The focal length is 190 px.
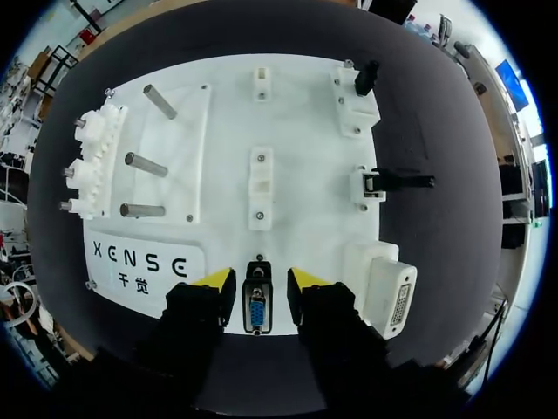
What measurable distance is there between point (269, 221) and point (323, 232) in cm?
4.0

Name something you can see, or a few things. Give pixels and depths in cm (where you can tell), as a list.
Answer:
- multi-pin plug (257, 309): 8.1 cm
- white toothed fixture (91, 167)
- white multi-pin socket block (391, 292): 7.2 cm

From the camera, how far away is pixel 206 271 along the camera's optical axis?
0.416ft

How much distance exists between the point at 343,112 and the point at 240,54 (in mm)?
124

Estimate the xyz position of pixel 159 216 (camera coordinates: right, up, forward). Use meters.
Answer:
(-0.080, -0.009, 0.118)

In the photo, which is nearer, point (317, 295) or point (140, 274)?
point (317, 295)

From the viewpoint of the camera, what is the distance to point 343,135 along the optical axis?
0.131m

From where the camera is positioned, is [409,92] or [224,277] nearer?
[224,277]

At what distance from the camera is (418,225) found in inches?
5.35

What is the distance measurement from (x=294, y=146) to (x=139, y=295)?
187mm

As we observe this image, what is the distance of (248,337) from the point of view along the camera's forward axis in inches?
5.04

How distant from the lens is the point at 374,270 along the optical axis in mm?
94

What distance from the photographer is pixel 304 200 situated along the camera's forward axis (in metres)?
0.130

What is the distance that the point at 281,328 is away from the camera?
4.96 inches

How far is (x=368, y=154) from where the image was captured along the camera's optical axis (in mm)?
130

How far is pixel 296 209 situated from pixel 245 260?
5.2cm

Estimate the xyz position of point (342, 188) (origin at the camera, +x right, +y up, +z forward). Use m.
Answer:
(0.055, 0.012, 0.130)
